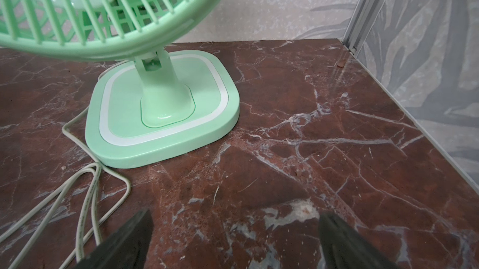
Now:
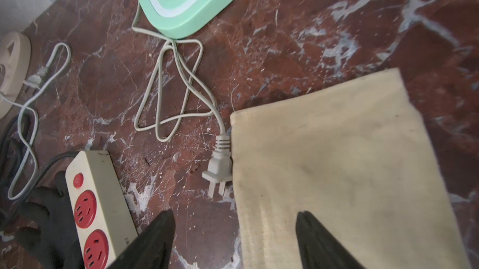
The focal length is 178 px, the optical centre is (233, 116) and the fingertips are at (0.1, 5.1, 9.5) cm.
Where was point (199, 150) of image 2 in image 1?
out of view
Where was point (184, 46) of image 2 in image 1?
[110, 178]
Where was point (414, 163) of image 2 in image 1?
out of view
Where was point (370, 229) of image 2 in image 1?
out of view
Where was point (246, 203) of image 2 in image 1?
out of view
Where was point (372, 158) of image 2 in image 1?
out of view
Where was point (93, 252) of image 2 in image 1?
out of view
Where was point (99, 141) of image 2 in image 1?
out of view
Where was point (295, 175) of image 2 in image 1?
out of view
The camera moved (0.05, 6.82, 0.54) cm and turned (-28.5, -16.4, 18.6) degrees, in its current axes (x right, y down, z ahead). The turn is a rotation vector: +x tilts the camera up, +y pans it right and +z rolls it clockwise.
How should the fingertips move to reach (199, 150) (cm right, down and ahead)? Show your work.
Same point in image 1: out of view, so can't triangulate
Depth by eye ≈ 18.9 cm
Right of the camera ≈ -3.6 cm
Down from the camera ≈ 3.4 cm
From the fingertips = (right, down, depth) - fingertips = (-3.6, 3.4, 18.9) - (0.1, 5.1, 9.5) = (-3.7, -1.7, 9.4) cm
If I closed now, would that point be between the fingertips? no
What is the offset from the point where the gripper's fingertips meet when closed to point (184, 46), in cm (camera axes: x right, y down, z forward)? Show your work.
Same point in image 1: (110, 178)
Lens distortion: small, but non-square pixels can throw off triangulation
Depth by eye ≈ 22.5 cm
Right of the camera ≈ -6.2 cm
Down from the camera ≈ -8.2 cm
From the fingertips = (right, down, depth) - fingertips = (-6.2, -8.2, 22.5) - (0.1, 5.1, 9.5) = (-6.3, -13.3, 13.0) cm
If I closed now, would that point be between the fingertips? no
